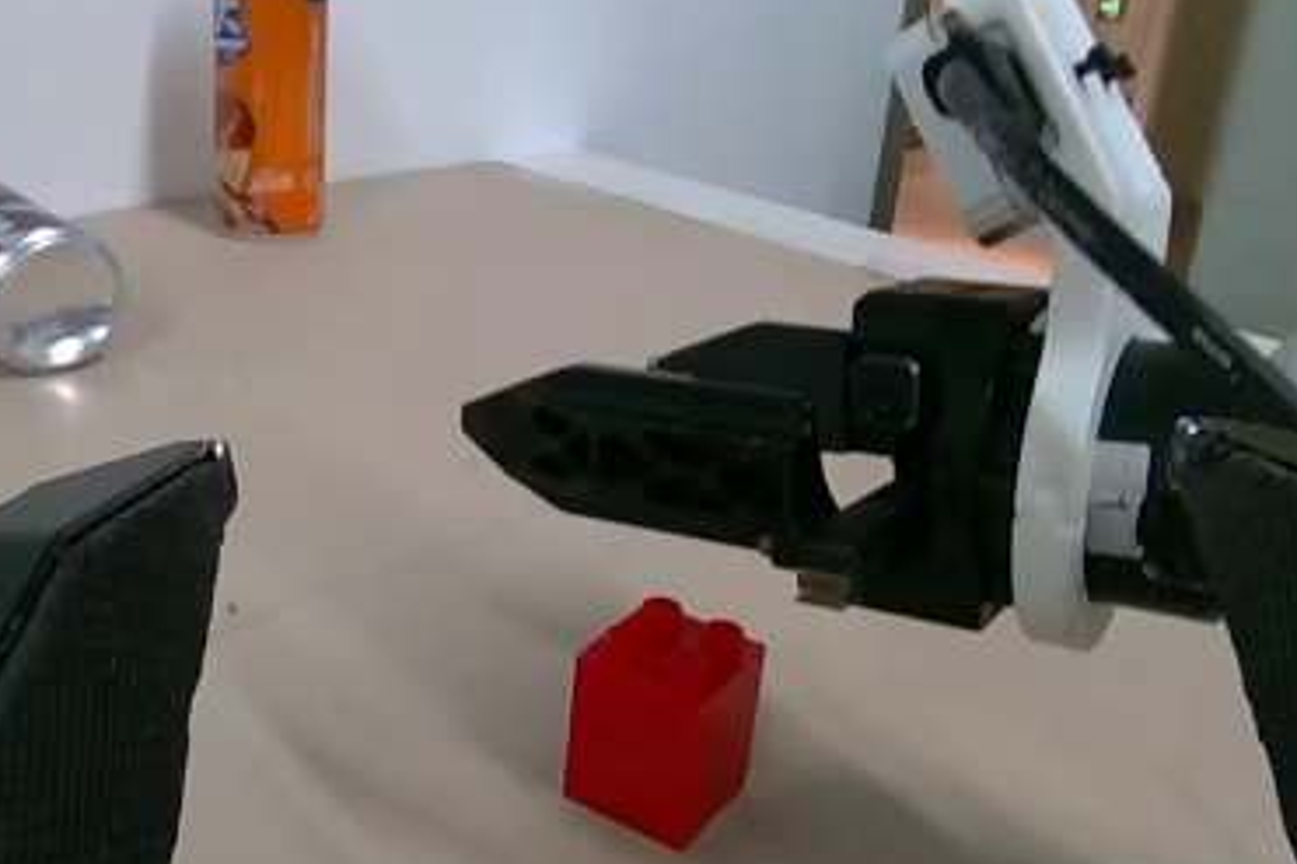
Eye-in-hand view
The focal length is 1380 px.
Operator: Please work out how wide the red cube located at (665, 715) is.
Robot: 41 millimetres
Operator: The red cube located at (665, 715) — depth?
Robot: 290 millimetres
